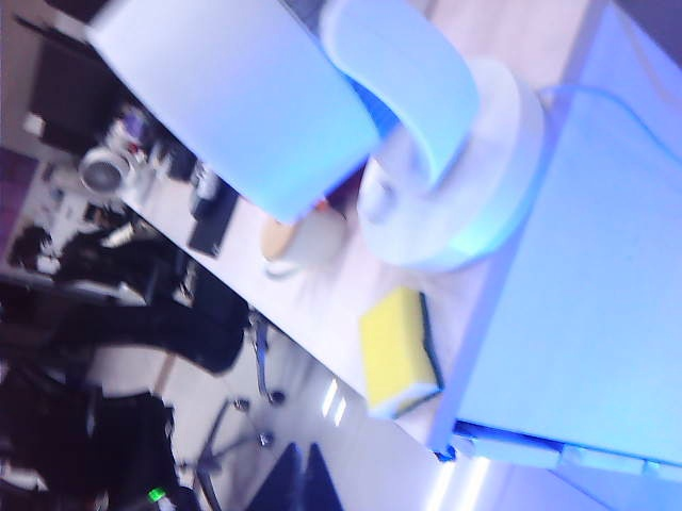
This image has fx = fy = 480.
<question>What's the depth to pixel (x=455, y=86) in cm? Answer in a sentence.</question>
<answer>Pixel (x=455, y=86) appears at a camera distance of 31.1 cm.</answer>
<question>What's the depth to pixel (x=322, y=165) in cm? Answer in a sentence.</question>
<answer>Pixel (x=322, y=165) appears at a camera distance of 31.9 cm.</answer>
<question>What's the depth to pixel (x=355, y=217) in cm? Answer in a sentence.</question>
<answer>Pixel (x=355, y=217) appears at a camera distance of 62.5 cm.</answer>
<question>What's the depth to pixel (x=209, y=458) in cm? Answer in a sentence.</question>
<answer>Pixel (x=209, y=458) appears at a camera distance of 217.6 cm.</answer>
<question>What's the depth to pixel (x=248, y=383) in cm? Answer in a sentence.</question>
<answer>Pixel (x=248, y=383) appears at a camera distance of 230.9 cm.</answer>
